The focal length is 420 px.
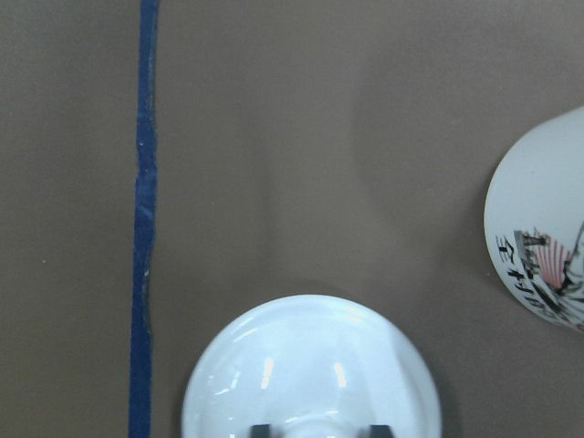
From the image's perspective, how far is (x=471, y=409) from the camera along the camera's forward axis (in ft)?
0.63

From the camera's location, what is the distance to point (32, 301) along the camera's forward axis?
0.19 m

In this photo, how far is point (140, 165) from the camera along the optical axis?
0.19 m

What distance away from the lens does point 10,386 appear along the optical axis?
0.19m

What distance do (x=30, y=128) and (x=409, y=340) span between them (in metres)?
0.20

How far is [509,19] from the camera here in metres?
0.20

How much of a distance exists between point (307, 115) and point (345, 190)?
0.04 metres

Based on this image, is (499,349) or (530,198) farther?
(499,349)

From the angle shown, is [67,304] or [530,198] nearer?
[530,198]

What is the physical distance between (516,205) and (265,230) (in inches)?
4.06

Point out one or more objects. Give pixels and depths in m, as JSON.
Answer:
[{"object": "lid", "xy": [310, 364], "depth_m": 0.179}]

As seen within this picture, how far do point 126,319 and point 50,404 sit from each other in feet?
0.16

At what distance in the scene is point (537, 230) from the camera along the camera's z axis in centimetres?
15.2

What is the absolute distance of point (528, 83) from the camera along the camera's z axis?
0.642 feet

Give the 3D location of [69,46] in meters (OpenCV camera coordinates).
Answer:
(-0.101, -0.080, 0.192)

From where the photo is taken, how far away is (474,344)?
192mm

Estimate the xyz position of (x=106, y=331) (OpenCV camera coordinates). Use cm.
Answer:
(-8.3, 4.9, 18.9)
